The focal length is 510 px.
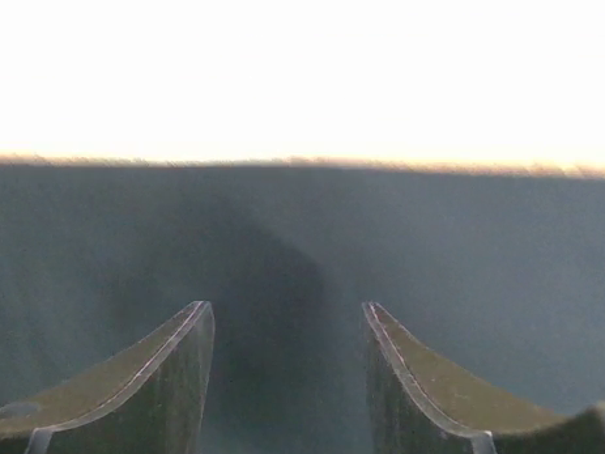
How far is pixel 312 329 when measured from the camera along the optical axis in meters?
0.18

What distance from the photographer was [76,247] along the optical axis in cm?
17.0

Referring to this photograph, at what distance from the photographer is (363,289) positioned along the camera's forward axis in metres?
0.18

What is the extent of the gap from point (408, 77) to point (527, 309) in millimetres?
94

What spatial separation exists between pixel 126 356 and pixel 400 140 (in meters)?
0.12

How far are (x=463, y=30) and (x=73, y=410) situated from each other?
16.7cm

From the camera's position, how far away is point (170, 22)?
170 millimetres

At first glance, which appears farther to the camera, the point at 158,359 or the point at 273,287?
the point at 273,287

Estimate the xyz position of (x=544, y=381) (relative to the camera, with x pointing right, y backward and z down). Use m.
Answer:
(0.091, -0.188, 0.058)

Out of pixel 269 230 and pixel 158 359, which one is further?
pixel 269 230

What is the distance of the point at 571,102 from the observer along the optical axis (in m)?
0.18

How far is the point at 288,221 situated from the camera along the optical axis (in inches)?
6.95

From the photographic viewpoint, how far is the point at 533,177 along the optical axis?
0.18m

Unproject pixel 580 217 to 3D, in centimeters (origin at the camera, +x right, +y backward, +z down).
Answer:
(10.2, -18.6, -0.3)

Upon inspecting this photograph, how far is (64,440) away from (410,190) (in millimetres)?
143

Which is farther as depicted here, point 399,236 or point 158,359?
point 399,236

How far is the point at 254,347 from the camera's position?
177mm

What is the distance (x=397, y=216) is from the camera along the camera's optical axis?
0.18 metres

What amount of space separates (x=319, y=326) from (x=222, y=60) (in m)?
0.10

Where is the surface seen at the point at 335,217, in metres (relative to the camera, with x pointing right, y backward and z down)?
(0.011, -0.178, -0.003)

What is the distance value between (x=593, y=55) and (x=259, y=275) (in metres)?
0.14
